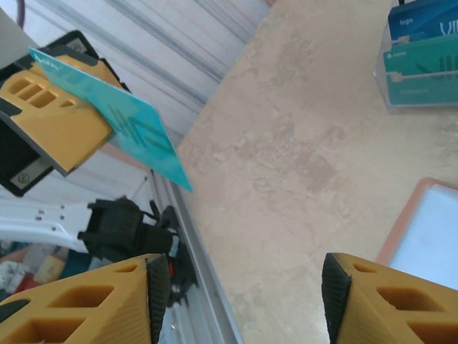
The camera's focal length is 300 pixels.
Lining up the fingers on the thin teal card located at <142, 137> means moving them 2 in left and 1 in up.
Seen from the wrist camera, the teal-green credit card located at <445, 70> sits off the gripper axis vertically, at 1 in up.
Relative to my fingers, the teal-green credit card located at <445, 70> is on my right.
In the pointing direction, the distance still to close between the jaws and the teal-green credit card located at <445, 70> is 8 in.
